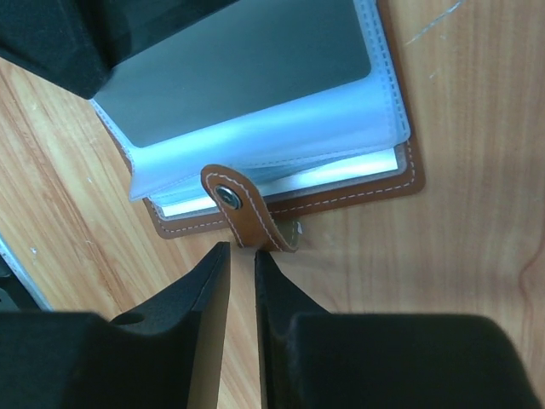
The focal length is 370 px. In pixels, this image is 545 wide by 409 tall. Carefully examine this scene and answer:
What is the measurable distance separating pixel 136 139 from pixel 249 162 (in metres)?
0.04

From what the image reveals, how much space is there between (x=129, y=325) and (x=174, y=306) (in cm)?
1.1

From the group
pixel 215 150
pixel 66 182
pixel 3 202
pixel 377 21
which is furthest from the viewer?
pixel 3 202

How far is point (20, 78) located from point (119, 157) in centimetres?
4.8

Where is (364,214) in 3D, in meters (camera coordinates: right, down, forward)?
(0.032, 0.003, 0.129)

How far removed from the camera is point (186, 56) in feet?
0.34

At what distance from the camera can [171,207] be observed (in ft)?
0.48

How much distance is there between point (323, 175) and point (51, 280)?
180mm

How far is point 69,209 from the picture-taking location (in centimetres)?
17.1

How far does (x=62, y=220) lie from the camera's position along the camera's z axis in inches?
6.96

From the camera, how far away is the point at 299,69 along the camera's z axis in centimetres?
10.3

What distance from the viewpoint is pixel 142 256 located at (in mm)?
174

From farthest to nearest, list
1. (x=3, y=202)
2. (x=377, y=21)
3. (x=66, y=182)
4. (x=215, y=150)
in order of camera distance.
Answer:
(x=3, y=202) → (x=66, y=182) → (x=215, y=150) → (x=377, y=21)

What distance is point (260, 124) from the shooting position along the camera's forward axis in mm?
115

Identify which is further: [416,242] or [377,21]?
[416,242]

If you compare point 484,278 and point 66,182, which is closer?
point 484,278

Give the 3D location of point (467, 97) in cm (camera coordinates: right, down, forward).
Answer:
(5.3, -2.9, 10.1)

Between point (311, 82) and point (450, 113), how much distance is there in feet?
0.13

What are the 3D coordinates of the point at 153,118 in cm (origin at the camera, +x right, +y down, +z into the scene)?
(-4.0, -2.9, 12.2)

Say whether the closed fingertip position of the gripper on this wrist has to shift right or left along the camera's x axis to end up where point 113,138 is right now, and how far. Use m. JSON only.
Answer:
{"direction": "left", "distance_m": 0.050}

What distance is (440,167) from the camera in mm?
113

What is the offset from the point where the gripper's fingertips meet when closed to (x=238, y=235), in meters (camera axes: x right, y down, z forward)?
(0.001, -0.008, -0.019)

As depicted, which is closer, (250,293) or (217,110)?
(217,110)

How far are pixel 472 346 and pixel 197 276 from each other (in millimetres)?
81

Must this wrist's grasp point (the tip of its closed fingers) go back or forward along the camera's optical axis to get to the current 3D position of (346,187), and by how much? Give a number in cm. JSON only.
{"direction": "back", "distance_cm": 2.6}

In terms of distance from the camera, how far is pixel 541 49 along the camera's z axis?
91mm

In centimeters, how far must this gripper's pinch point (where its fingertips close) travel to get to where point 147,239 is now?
4.8
